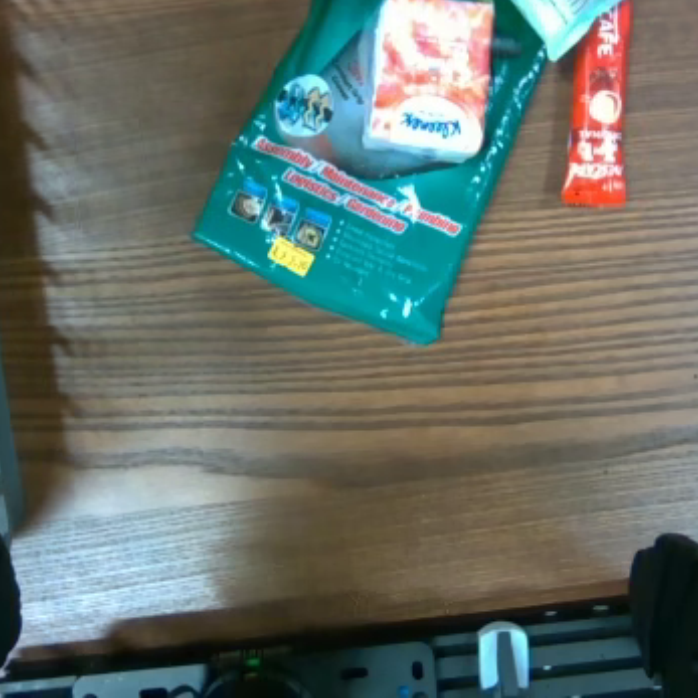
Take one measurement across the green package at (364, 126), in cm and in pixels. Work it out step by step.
Physical span ≈ 12.4 cm
Endpoints: (267, 88), (496, 178)
Span in pixels = √((496 − 267)² + (178 − 88)²) = 246 px
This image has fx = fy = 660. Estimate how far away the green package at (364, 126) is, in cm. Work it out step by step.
Distance from the camera = focal length × physical span / span in pixels = 660 × 12.4 / 246 = 33.3 cm
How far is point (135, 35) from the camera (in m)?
0.345
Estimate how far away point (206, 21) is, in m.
0.344
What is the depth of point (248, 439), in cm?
36.8
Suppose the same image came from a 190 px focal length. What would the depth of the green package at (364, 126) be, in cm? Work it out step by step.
Distance from the camera = focal length × physical span / span in pixels = 190 × 12.4 / 246 = 9.6 cm
